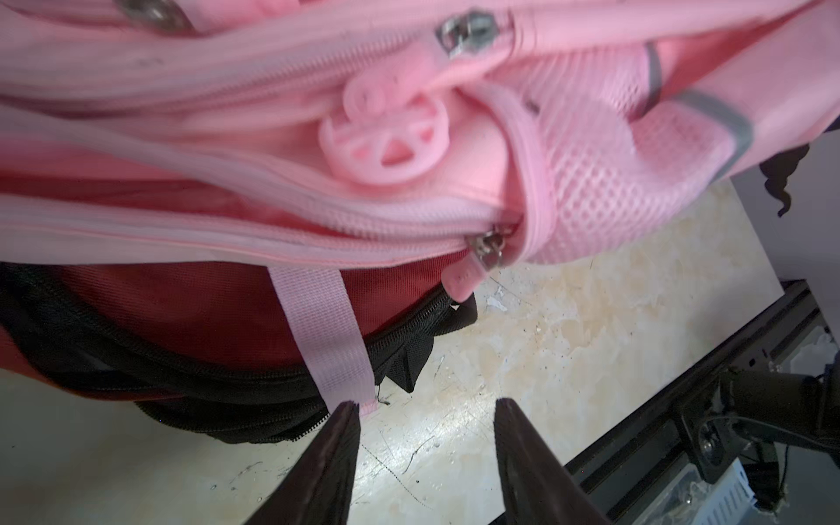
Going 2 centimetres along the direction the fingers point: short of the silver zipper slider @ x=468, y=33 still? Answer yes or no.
Yes.
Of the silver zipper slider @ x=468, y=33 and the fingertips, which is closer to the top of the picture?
The silver zipper slider @ x=468, y=33.
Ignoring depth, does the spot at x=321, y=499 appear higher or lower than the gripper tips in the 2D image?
Lower.
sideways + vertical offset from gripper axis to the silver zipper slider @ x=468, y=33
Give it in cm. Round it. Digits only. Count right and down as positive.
+1, -10
